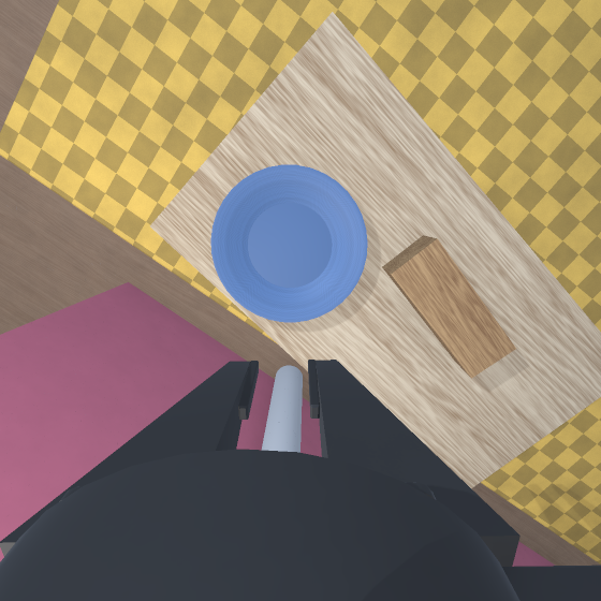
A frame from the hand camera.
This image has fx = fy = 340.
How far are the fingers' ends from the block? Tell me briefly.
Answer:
28.6 centimetres.
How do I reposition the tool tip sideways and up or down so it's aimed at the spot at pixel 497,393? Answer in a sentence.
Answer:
Go 24.9 centimetres right and 18.7 centimetres down.
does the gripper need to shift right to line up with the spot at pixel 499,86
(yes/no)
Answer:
yes
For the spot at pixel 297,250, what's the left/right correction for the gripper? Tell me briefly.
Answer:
0.4 centimetres right, approximately.
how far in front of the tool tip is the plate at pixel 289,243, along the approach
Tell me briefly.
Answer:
27.7 centimetres.
